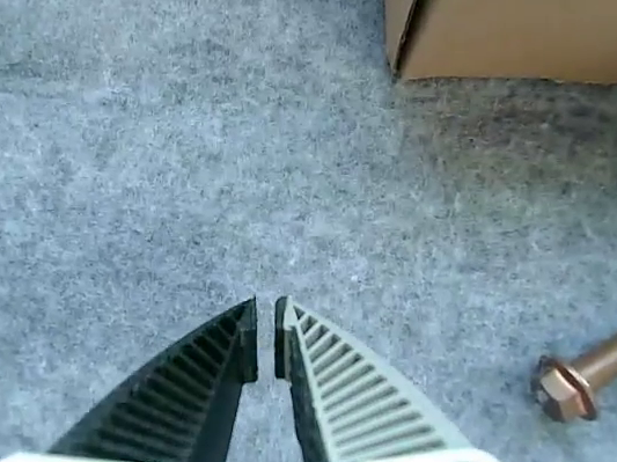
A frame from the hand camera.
Along the viewing direction, how far away is the spot at (250, 181)?
A) 0.053m
B) 0.092m
C) 0.161m
D) 0.281m
C) 0.161m
Need depth of the spot at (102, 266) from the camera.
A) 0.248m
B) 0.159m
C) 0.102m
B) 0.159m
From this vantage point, how far off is the spot at (512, 456)?
A) 0.155m
B) 0.077m
C) 0.619m
D) 0.309m
A) 0.155m
